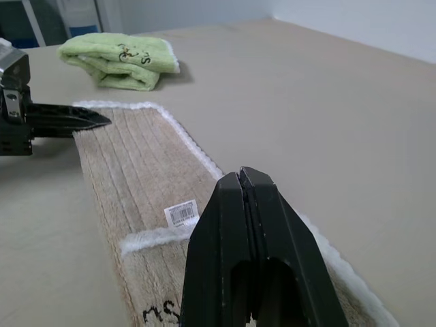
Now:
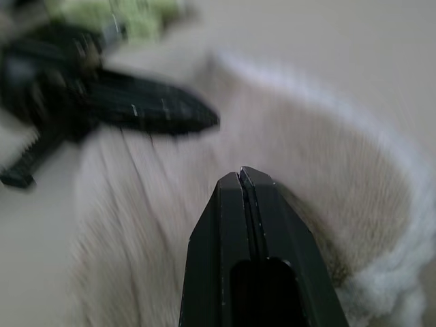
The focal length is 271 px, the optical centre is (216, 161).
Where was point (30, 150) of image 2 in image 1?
moved
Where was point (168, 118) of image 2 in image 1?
moved
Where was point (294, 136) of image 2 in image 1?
hidden
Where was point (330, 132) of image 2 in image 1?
hidden
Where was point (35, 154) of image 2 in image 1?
moved
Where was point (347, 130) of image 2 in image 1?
hidden
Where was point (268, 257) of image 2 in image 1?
on the gripper
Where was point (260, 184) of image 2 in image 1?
on the gripper
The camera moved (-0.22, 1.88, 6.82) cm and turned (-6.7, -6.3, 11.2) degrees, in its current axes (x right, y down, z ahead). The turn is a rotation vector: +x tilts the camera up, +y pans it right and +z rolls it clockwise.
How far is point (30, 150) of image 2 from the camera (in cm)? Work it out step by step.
In image 1: it moved, so can't triangulate
Depth ≈ 12.8 cm
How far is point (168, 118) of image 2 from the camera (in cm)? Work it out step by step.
In image 1: it moved, so can't triangulate
Depth ≈ 12.9 cm
